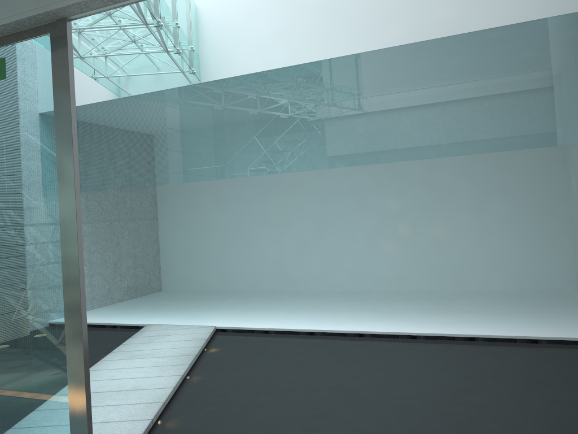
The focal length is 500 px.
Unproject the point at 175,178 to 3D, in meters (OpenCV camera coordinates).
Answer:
(-1.27, -0.24, 5.60)

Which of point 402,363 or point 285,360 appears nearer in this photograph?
point 402,363

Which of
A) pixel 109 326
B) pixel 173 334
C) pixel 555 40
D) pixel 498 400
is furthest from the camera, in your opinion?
pixel 109 326

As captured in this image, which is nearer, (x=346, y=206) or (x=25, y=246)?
(x=25, y=246)

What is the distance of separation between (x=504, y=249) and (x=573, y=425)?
13.1 ft

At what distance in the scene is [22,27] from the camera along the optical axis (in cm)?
220

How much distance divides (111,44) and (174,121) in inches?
40.5

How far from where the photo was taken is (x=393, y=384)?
344 centimetres

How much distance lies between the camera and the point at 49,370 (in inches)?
85.0

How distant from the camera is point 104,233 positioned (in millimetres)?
7311

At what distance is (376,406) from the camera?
3.08m

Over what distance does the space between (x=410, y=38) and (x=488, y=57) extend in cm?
71

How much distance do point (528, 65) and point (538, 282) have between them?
10.4 feet

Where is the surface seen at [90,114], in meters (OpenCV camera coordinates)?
(-2.41, -1.03, 6.08)

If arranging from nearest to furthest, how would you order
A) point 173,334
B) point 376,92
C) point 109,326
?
1. point 376,92
2. point 173,334
3. point 109,326

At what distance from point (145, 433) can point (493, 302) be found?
427 cm

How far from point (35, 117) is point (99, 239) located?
535 centimetres

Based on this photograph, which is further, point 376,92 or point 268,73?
point 268,73

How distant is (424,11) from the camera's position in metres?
4.55

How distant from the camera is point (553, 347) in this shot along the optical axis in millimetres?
4053

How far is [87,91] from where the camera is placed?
6.09 metres

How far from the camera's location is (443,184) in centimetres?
669

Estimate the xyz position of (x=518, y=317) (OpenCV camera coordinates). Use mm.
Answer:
(2253, 1154, 4913)
